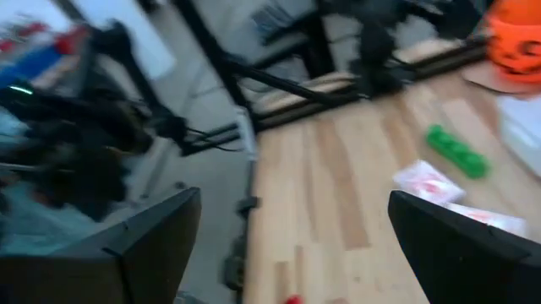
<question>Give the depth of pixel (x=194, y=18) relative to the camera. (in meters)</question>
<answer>0.598 meters.</answer>
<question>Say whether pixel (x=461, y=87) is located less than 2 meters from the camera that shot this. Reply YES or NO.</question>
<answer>YES.</answer>
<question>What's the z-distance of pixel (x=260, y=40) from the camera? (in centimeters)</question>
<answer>112.0 centimeters.</answer>
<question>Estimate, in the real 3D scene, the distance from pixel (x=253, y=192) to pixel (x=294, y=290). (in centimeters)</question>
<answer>25.6 centimeters.</answer>
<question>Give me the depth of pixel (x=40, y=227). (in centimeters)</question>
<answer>157.5 centimeters.</answer>
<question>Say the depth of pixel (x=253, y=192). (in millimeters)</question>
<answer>660 millimeters.</answer>
